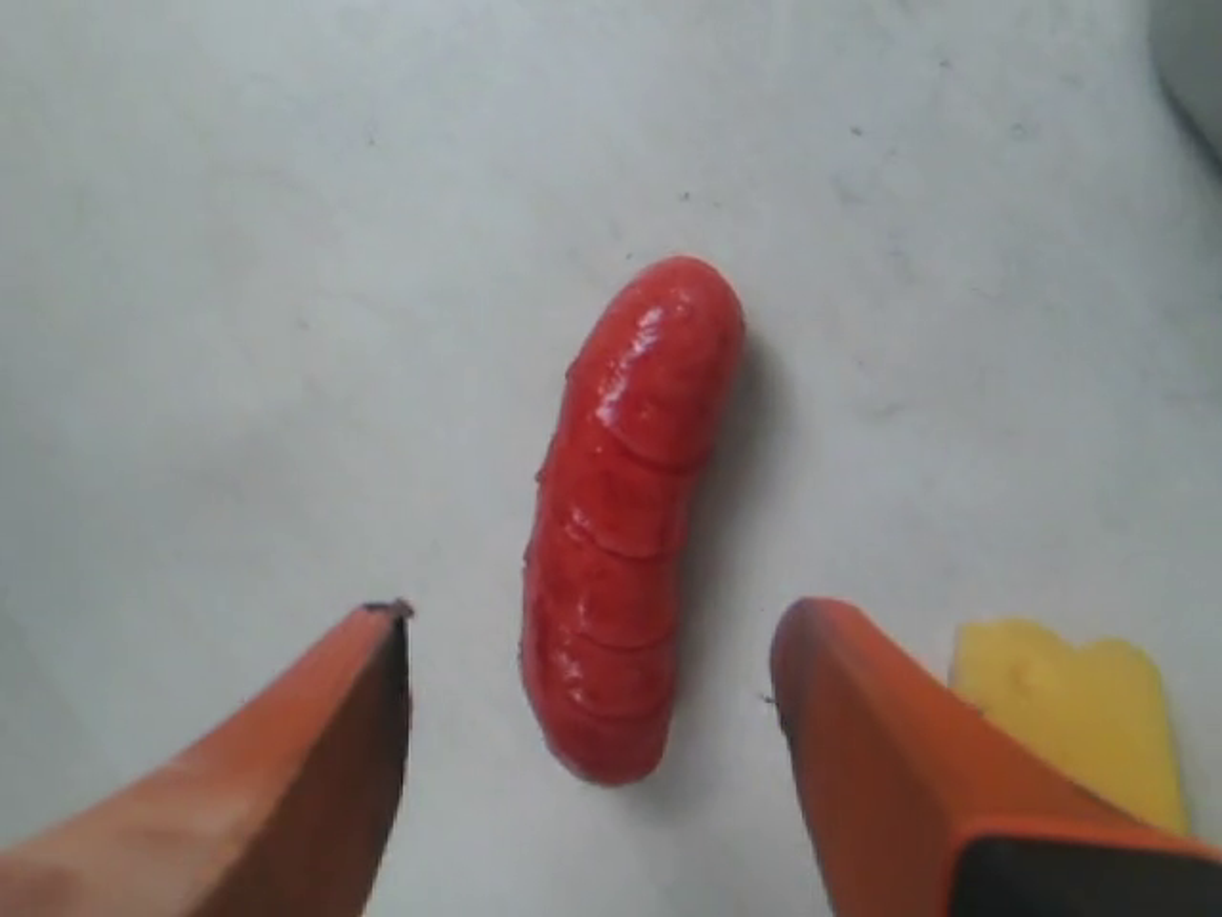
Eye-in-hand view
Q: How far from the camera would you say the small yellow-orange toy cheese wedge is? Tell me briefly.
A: Looks like 157 mm.
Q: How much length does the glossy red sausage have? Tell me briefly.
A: Roughly 89 mm at its longest.
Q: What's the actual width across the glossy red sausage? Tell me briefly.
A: About 25 mm across.
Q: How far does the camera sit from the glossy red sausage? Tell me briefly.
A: Looks like 149 mm.
